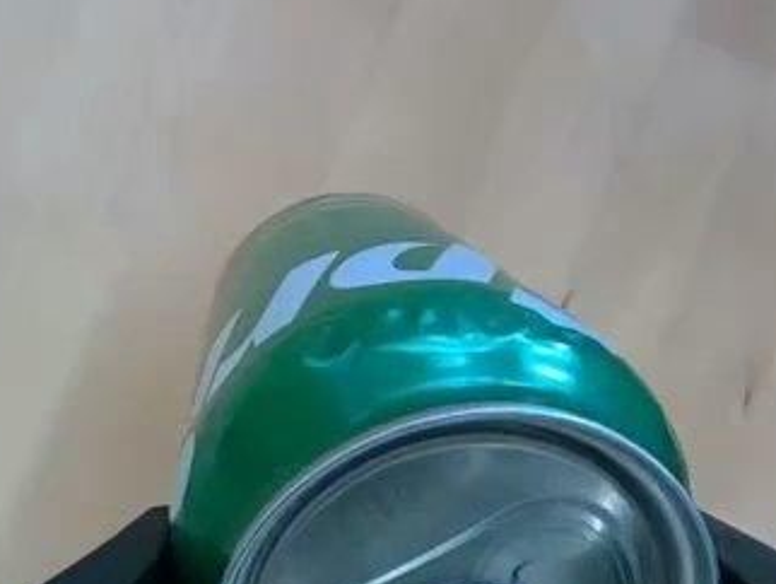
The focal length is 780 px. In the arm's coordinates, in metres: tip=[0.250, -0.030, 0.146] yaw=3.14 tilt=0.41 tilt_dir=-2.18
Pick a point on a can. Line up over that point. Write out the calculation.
Can: pixel (447, 561)
Spot straight below the gripper: (390, 540)
Error right in the image ≈ -0.003 m
Error up in the image ≈ 0.003 m
Image right, in the arm's axes = (cos(yaw), sin(yaw)) = (cos(3.14), sin(3.14)) = (-1.000, 0.002)
Image up, in the arm's axes = (-sin(yaw), cos(yaw)) = (-0.002, -1.000)
Move = error right × image right + error up × image up = -0.003 × (-1.000, 0.002) + 0.003 × (-0.002, -1.000) = (0.003, -0.003) m
Target = tip + move = (0.250, -0.030) + (0.003, -0.003) = (0.253, -0.033) m
Distance to move = √(0.003² + (-0.003)²) = 0.004 m
Lined up before moving (within 0.02 m)? 0.004 < 0.02, so yes
